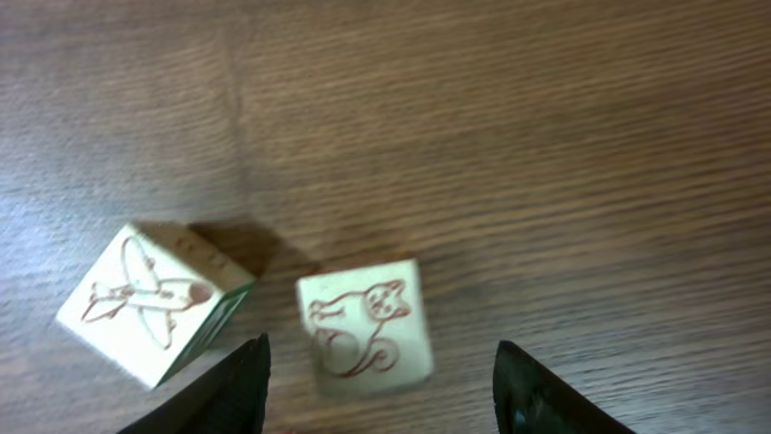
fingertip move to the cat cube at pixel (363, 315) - left 0.004 m / up 0.009 m / forward 0.006 m
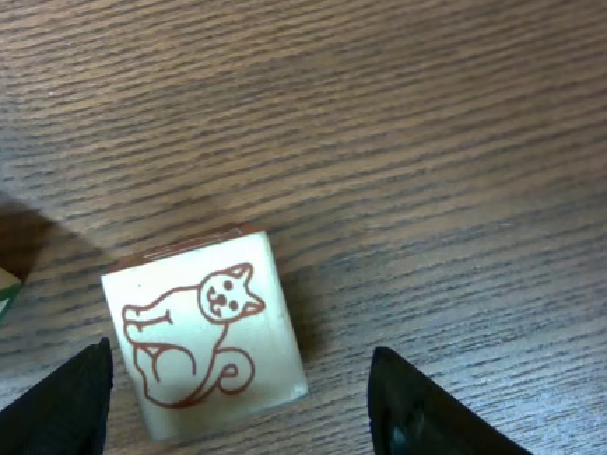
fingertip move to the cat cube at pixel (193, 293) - left 0.007 m / up 0.026 m / back 0.009 m
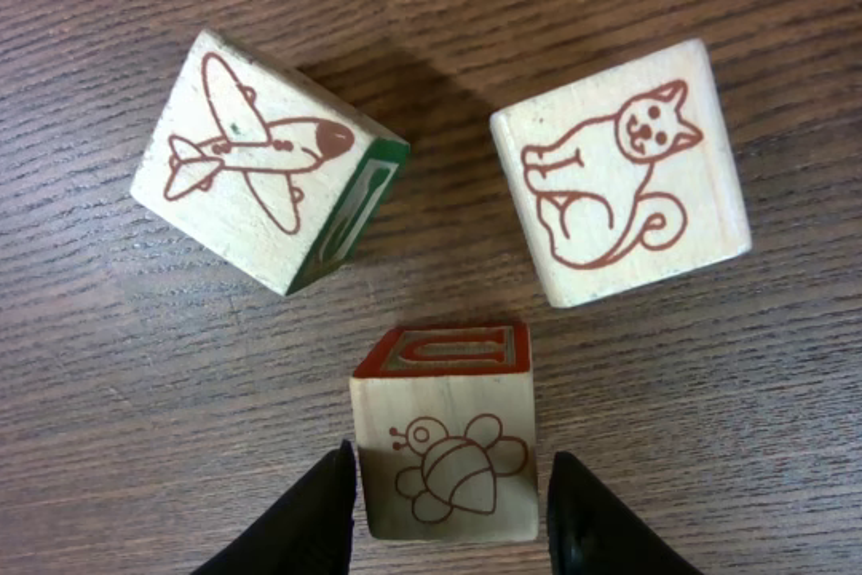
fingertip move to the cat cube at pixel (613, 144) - right 0.023 m / up 0.059 m / forward 0.001 m
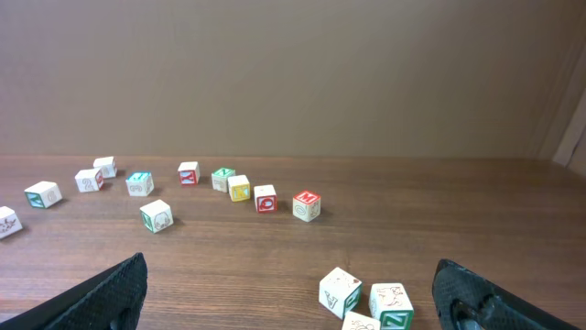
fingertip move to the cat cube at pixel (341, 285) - right 0.049 m / down 0.157 m / forward 0.143 m
